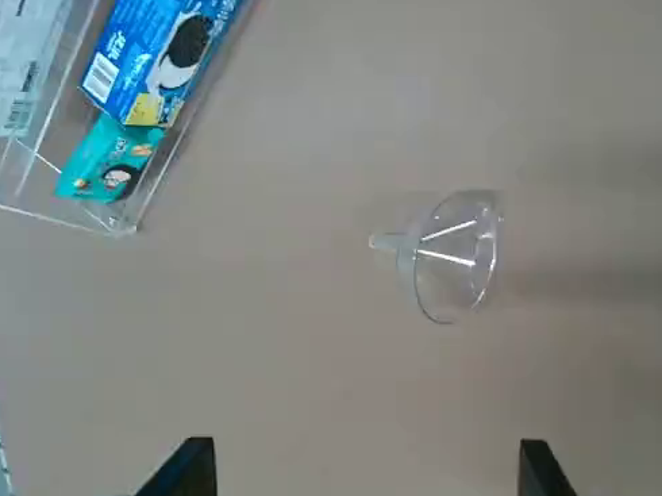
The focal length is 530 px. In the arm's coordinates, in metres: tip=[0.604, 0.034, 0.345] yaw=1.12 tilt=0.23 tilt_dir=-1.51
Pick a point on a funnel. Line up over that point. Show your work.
Funnel: pixel (450, 261)
Spot straight below the gripper: (470, 245)
Gap right in the image ≈ -0.018 m
Gap up in the image ≈ -0.016 m
Image right, in the arm's axes = (cos(yaw), sin(yaw)) = (cos(1.12), sin(1.12)) = (0.436, 0.900)
Image up, in the arm's axes = (-sin(yaw), cos(yaw)) = (-0.900, 0.436)
Move = gap right × image right + gap up × image up = -0.018 × (0.436, 0.900) + (-0.016) × (-0.900, 0.436) = (0.007, -0.023) m
Target = tip + move = (0.604, 0.034) + (0.007, -0.023) = (0.611, 0.011) m
Length of the move = √(0.007² + (-0.023)²) = 0.024 m
Lined up to begin with (within 0.02 m)? 0.024 ≥ 0.02, so no
